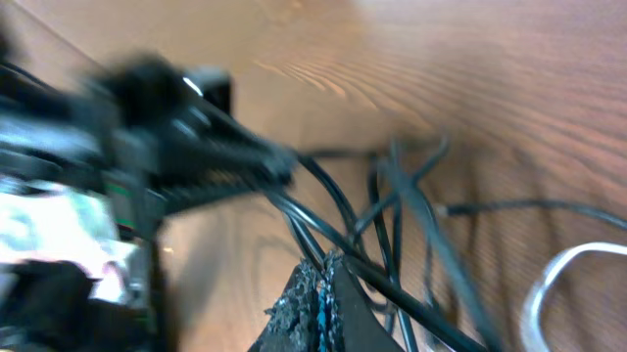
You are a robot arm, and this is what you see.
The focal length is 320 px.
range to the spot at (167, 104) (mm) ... 177
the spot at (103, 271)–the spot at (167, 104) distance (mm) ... 414
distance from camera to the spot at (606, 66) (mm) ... 242
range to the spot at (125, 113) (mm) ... 155
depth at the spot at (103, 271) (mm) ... 469
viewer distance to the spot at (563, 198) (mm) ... 211
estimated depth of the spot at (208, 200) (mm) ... 173
